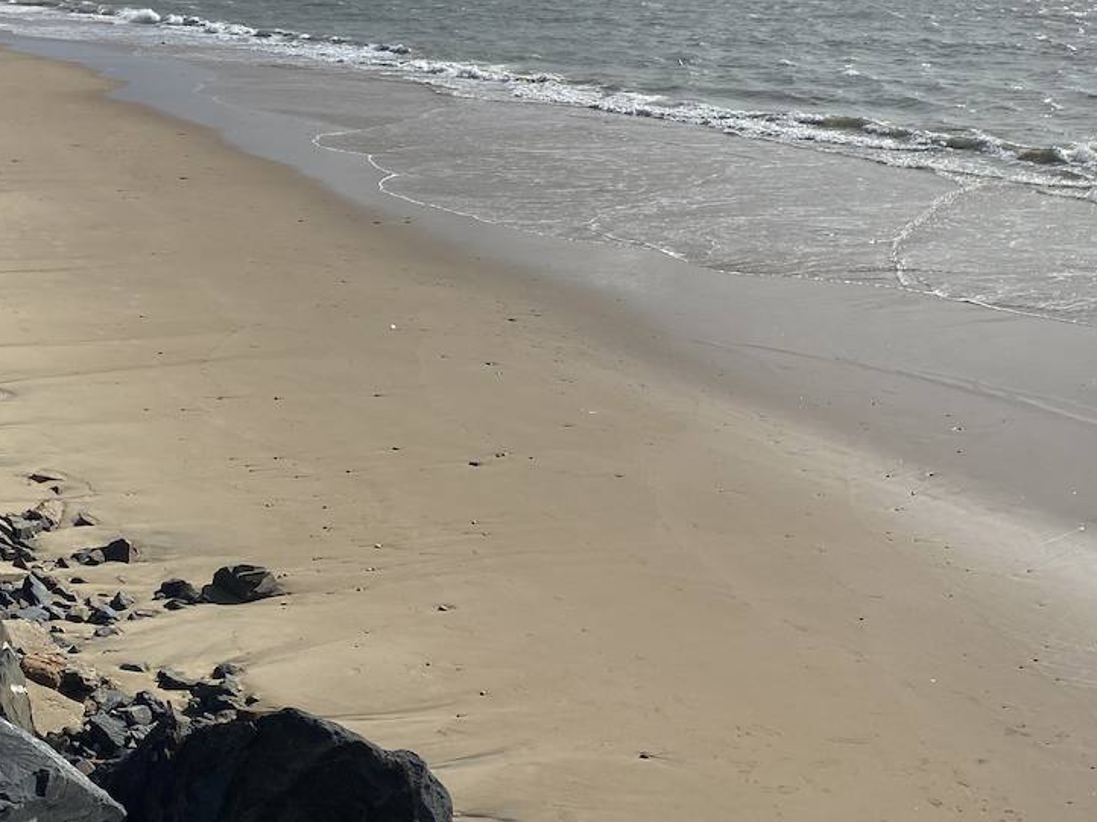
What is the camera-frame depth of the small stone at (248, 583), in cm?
623.0
